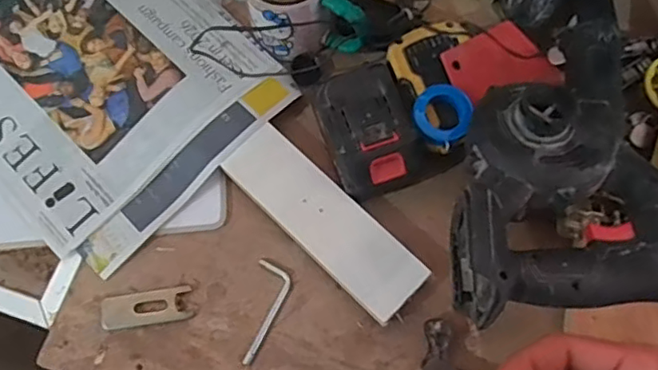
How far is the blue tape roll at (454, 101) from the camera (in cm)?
53.3
